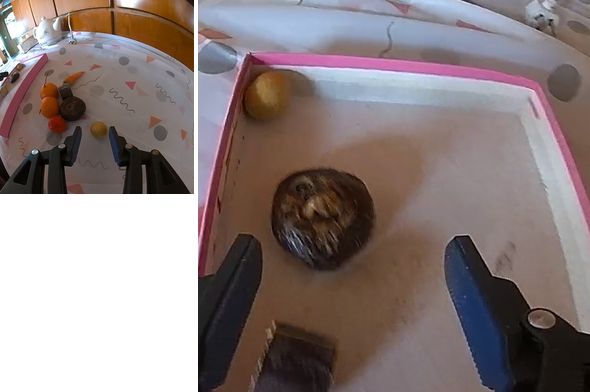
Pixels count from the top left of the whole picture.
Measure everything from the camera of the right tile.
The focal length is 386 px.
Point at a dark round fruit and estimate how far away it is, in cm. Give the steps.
Pixel: (324, 220)
Opposite edges: (271, 203), (371, 232)
Size in the image = sqrt((371 - 271)^2 + (232 - 203)^2) = 104 px
Actual size ≈ 4.6 cm
Depth = focal length * actual size / size in the image = 386 * 4.6 / 104 = 17.1 cm
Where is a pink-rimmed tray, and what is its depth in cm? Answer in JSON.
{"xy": [501, 163], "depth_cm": 22.2}
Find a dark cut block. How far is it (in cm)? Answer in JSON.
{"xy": [296, 374], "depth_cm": 11.1}
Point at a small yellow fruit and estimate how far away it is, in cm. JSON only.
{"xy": [268, 94], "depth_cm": 20.3}
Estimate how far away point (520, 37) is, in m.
0.274
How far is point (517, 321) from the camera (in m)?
0.068
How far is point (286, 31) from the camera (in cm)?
27.1
